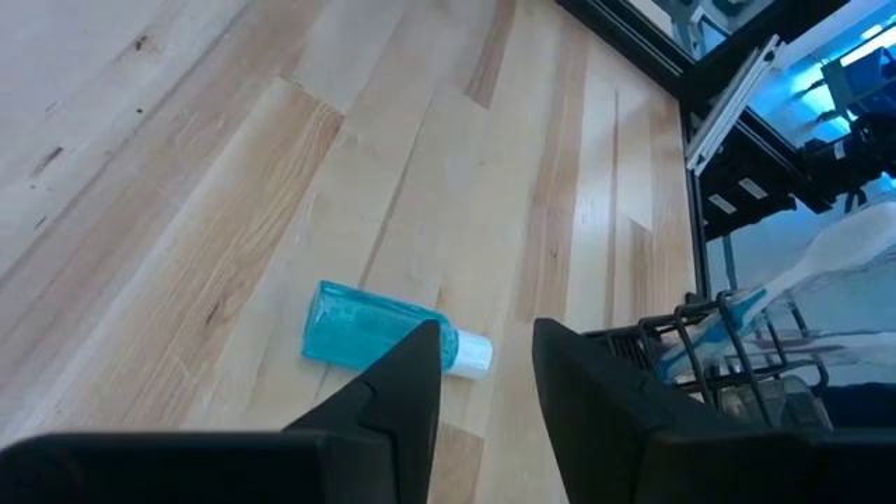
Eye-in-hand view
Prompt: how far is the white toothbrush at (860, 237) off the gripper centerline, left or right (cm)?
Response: Something like 12.5cm right.

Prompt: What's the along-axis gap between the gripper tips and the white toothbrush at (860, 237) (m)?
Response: Approx. 0.046m.

